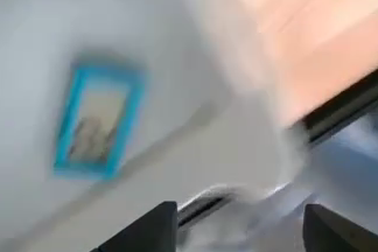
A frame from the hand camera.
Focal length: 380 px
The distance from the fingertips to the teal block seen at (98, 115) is 5 inches.
